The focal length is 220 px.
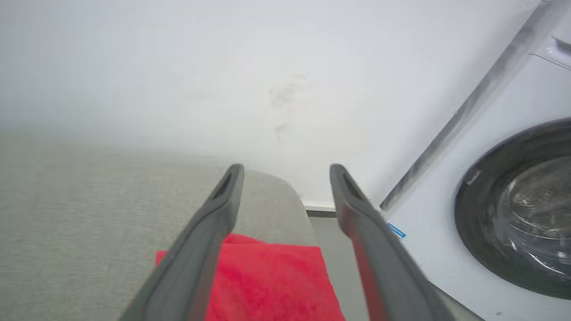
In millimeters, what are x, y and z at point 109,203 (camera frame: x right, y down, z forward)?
(-223, 60, 273)

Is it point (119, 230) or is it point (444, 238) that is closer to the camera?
point (119, 230)

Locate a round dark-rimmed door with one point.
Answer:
[526,209]

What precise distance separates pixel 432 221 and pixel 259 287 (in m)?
0.80

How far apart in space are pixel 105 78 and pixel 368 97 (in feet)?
2.06

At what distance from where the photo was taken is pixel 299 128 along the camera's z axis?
0.61 metres

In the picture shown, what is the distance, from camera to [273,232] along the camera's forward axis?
0.33 meters

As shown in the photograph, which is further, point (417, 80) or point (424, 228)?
point (424, 228)

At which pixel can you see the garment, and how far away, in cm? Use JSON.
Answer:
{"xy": [267, 281], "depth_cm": 23.1}

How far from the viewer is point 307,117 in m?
0.60

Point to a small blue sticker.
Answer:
(396, 231)

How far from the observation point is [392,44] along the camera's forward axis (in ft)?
1.68

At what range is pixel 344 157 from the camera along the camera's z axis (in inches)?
28.20

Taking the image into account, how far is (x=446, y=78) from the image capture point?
60.0 centimetres

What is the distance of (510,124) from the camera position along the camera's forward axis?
20.92 inches

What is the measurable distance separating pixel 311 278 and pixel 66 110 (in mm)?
622

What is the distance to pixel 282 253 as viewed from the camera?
0.26 meters

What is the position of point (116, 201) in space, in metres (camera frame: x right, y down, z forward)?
(-0.218, 0.058, 0.278)

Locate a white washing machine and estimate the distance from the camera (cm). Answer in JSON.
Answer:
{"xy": [491, 133], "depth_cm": 56.6}

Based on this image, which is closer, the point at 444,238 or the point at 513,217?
the point at 513,217

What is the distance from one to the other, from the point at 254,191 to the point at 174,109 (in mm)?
304
